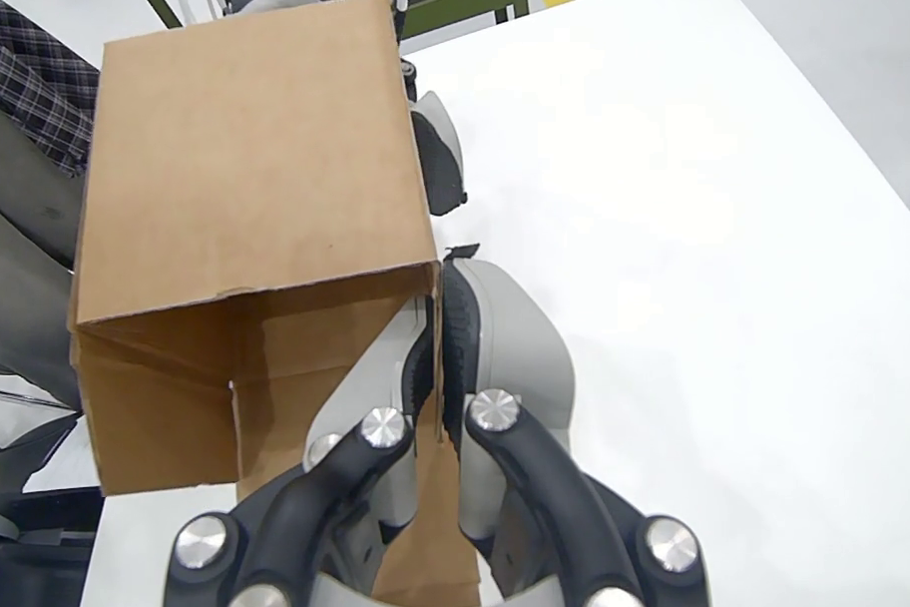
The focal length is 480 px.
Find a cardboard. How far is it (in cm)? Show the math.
Position in the image: (254, 231)
Endpoints: (75, 286), (428, 220)
Size in the image = √((428 − 75)² + (286 − 220)²) = 359 px
Actual size ≈ 8.3 cm
Depth = focal length × actual size / size in the image = 480 × 8.3 / 359 = 11.1 cm
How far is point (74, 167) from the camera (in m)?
0.62
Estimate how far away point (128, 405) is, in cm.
12.1
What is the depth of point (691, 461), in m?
0.26
